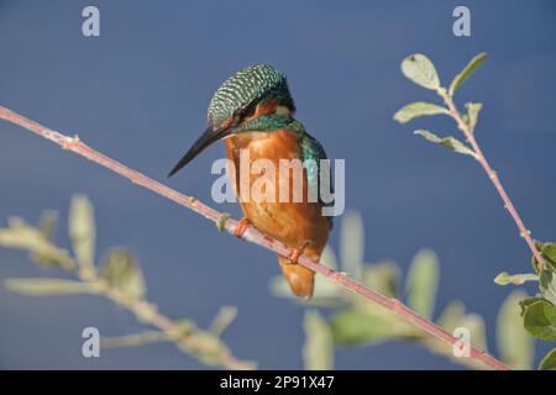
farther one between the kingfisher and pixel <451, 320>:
The kingfisher
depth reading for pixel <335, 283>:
307 mm
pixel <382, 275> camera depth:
295 mm
